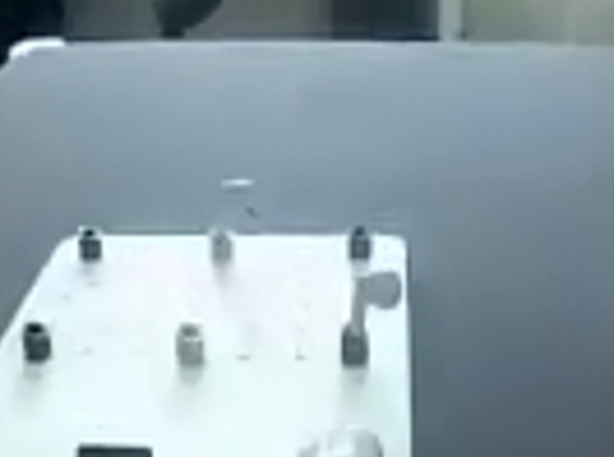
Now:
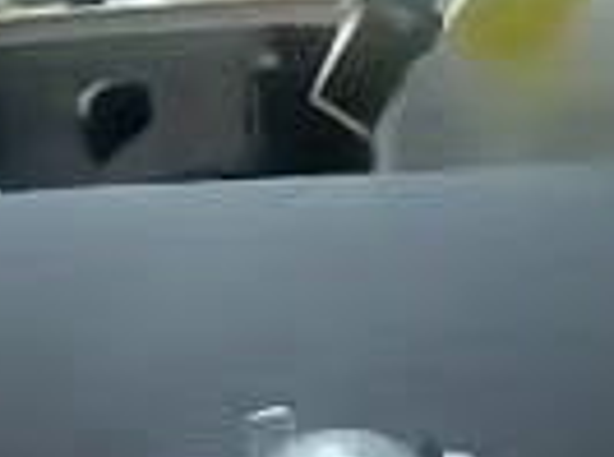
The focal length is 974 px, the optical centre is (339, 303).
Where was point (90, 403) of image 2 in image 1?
[116, 195]
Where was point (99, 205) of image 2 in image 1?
[144, 55]
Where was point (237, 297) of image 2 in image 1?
[252, 127]
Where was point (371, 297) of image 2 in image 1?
[363, 132]
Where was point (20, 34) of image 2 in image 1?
out of view
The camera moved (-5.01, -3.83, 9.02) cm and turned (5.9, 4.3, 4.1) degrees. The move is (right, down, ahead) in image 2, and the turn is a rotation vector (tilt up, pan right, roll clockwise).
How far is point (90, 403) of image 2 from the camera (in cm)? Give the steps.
Match in image 1: (116, 195)
Lens distortion: too large to triangulate
Depth ≈ 40.1 cm
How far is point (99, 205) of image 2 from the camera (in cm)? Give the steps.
Match in image 1: (144, 55)
Lens distortion: too large to triangulate
Depth ≈ 66.3 cm
